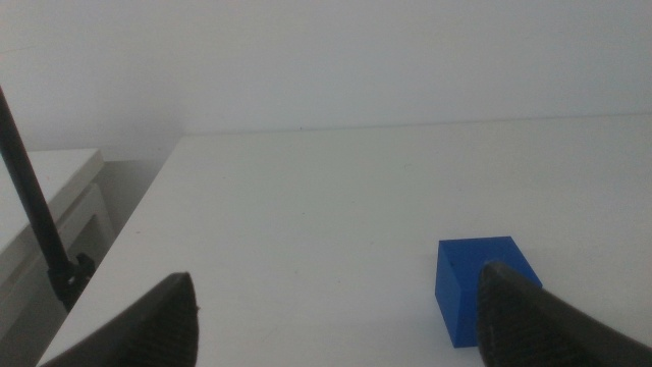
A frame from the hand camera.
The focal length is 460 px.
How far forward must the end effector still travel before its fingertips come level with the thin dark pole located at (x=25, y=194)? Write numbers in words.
Three hundred one millimetres.
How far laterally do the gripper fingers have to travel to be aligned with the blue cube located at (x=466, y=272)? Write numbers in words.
Eighty-four millimetres to the right.
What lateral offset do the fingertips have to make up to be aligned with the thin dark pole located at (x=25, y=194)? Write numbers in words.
Two hundred eighty-three millimetres to the left.
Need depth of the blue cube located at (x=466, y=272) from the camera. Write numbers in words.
Two hundred ninety-one millimetres.
